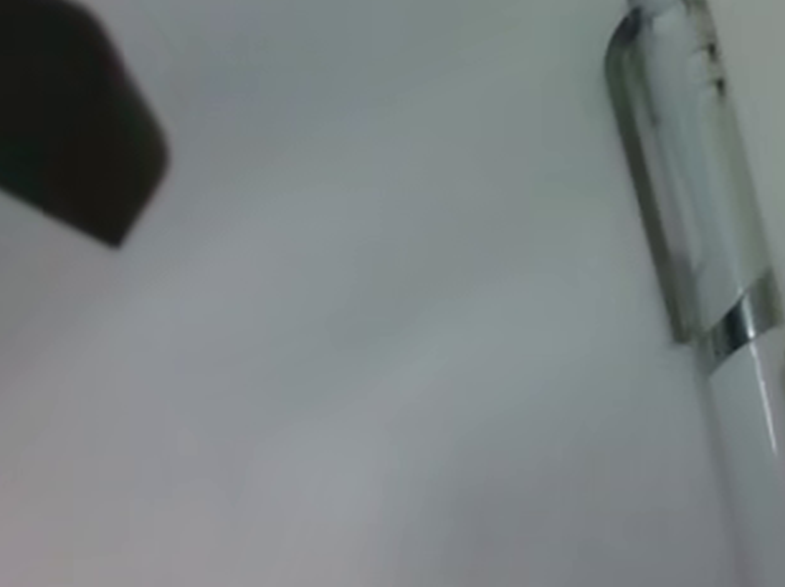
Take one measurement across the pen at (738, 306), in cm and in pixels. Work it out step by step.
Actual size ~ 1.4 cm
Opposite edges: (673, 323), (778, 297)
Apparent size = sqrt((778 - 673)**2 + (323 - 297)**2) = 108 px
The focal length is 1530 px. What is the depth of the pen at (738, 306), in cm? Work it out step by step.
Distance = focal length * actual size / apparent size = 1530 * 1.4 / 108 = 19.8 cm
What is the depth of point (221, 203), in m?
0.21
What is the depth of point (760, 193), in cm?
20.8
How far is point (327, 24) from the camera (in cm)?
21.7
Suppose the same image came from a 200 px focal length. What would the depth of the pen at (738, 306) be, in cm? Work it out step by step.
Distance = focal length * actual size / apparent size = 200 * 1.4 / 108 = 2.6 cm
